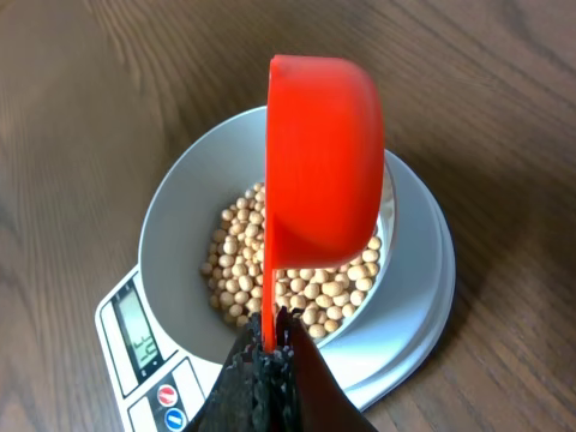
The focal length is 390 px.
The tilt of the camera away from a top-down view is 33°.
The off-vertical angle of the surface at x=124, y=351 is 83°.
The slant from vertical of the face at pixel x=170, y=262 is 15°.
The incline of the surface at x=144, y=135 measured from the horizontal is 0°.
